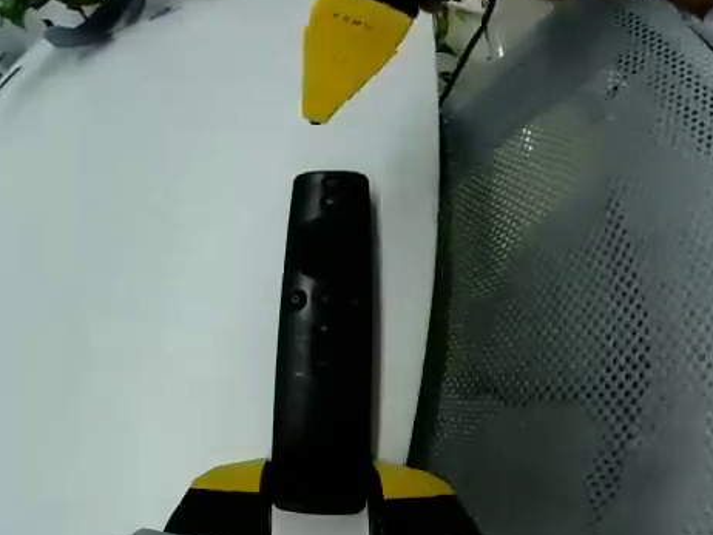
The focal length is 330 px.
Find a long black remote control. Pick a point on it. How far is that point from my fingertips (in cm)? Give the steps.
Where the fingertips would meet: at (317, 422), depth ≈ 12.4 cm
Long black remote control: at (320, 469), depth ≈ 10.3 cm
Ahead = object depth − fingertip depth = 10.3 − 12.4 = -2.1 cm
Right of the fingertips ≈ 0.1 cm
Down from the fingertips ≈ 1.0 cm
Total distance = √(ahead² + right² + down²) = √((-2.1)² + 0.1² + 1.0²) = 2.3 cm
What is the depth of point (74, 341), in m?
0.145
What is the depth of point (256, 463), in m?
0.099
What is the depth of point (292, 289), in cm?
11.8
